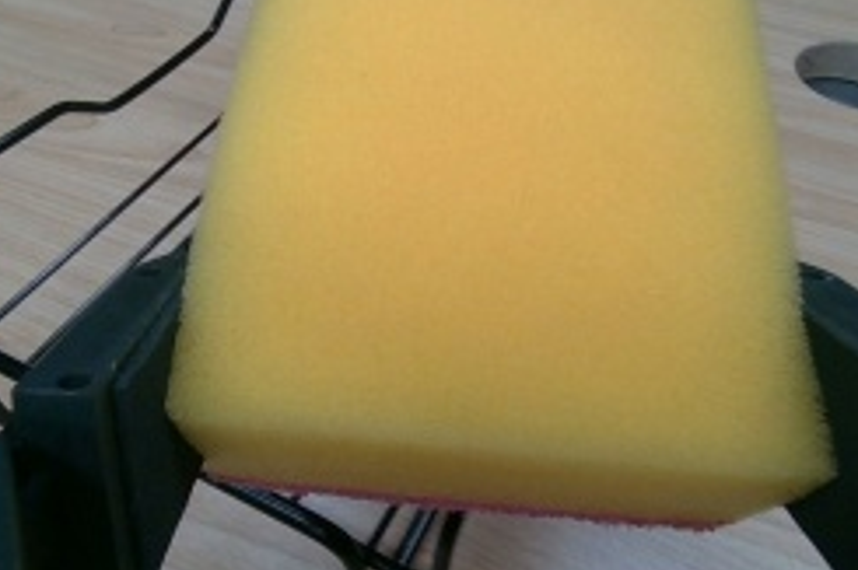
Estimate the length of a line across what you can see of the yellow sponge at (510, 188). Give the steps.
True size ≈ 6.5 cm
Edge pixels: (208, 188), (782, 188)
Apparent size = 782 − 208 = 574 px
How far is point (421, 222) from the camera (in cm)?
8.2
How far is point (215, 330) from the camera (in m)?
0.08
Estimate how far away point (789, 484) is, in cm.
7.4
